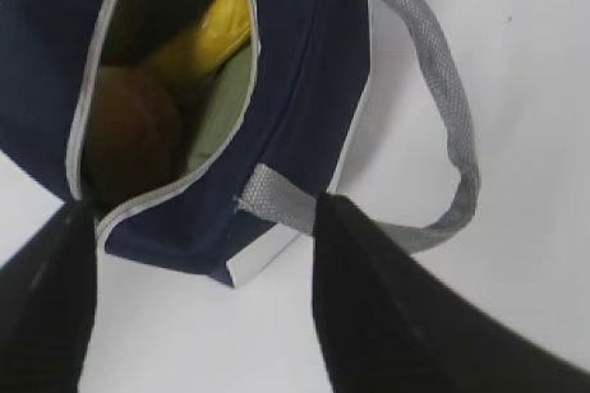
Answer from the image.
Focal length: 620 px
<question>How far is the yellow banana @ [213, 36] from my fingertips? Answer in mm.</question>
<answer>319 millimeters</answer>
<question>Must the jaws be moved left so they line up with the brown bread @ [136, 124]?</question>
<answer>Yes</answer>
<question>Please estimate how far the brown bread @ [136, 124] lies ahead of the gripper tips along its pointing axis. Answer in mm.</question>
<answer>267 millimeters</answer>
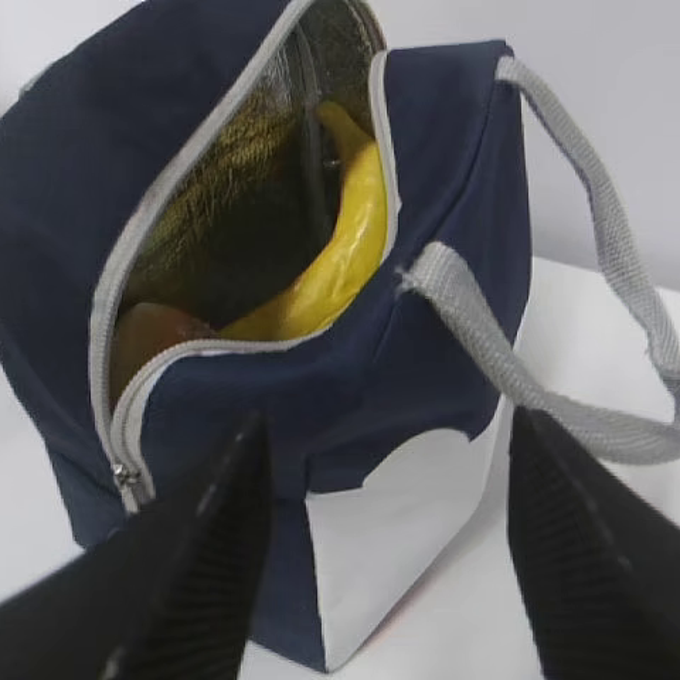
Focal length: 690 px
<question>How far is the banana @ [344, 238] from my fingertips? Answer in mm.</question>
<answer>235 millimeters</answer>
<question>Must the jaws be moved left so they line up with the bread @ [152, 333]?</question>
<answer>Yes</answer>
<question>Please estimate how far the bag @ [405, 369] lies ahead of the gripper tips along its pointing axis. Answer in mm.</question>
<answer>54 millimeters</answer>
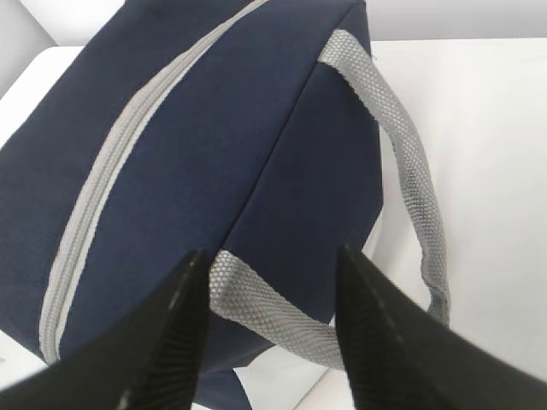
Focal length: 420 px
<question>How far is the grey handle @ [410, 170] from my fingertips? Answer in mm.</question>
<answer>120 millimeters</answer>
